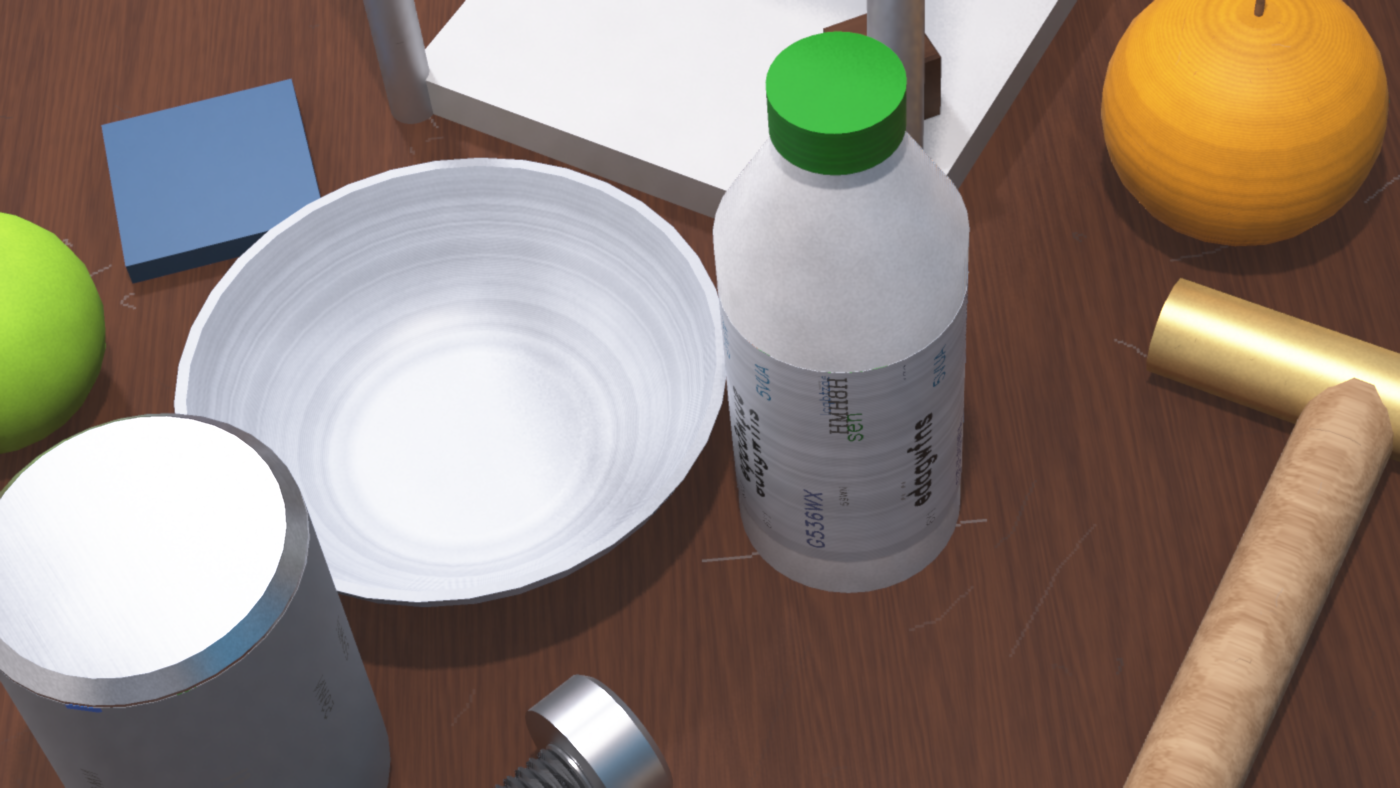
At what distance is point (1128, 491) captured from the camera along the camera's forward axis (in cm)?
62.5

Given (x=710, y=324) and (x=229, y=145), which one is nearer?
(x=710, y=324)

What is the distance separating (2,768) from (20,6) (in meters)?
0.280

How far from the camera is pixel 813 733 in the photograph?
0.589m

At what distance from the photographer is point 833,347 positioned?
530 millimetres

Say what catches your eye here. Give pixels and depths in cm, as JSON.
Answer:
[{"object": "tile", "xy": [207, 178], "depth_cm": 70.5}, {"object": "bottle", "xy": [844, 324], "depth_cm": 52.4}]

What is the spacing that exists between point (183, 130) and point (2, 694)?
19.1cm

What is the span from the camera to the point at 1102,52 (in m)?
0.721

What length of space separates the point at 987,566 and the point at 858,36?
0.164 m

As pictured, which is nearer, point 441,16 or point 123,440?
point 123,440

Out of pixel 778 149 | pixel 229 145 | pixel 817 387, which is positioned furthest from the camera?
pixel 229 145

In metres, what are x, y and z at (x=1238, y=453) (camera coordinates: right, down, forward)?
(0.143, 0.016, 0.630)

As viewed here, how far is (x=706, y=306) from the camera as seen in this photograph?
62.3 centimetres

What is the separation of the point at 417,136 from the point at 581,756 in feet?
0.795

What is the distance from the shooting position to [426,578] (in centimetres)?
61.2

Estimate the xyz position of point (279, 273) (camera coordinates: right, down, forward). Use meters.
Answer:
(-0.115, -0.033, 0.650)

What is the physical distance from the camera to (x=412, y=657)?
0.610m

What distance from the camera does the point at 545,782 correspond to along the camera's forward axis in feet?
1.826
